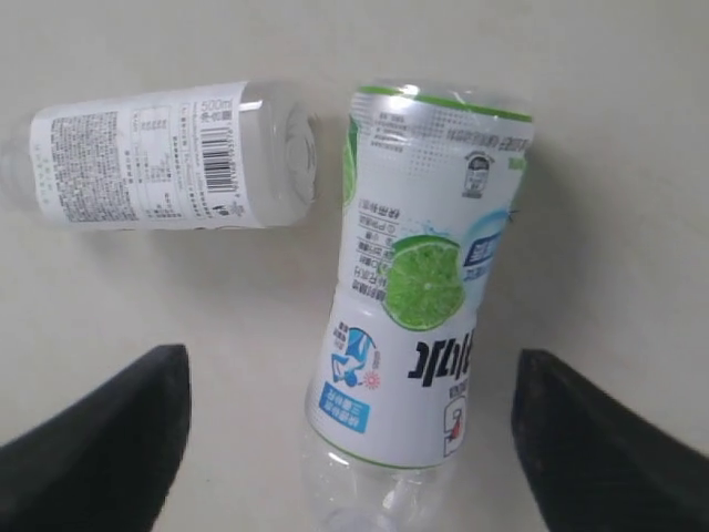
Determine the additional camera distance of the barcode-labelled bottle near (167, 155) over point (496, 109). (Unit: centimeters)
Answer: 4
is the lime-marked bottle near (427, 288) further away than 9.5 cm from cam
Answer: Yes.
Verify: point (250, 142) has smaller depth from the camera than point (78, 449).
Answer: No.
What's the depth to point (85, 328) (centimeters)?
Answer: 34
Work out how far the barcode-labelled bottle near (167, 155) is from the lime-marked bottle near (427, 288). (Unit: centimeters)
Answer: 12
Which is the more faraway one, point (500, 207) or point (195, 391)?
Answer: point (195, 391)
Quick one: depth of point (658, 58) (centimeters)?
Answer: 21
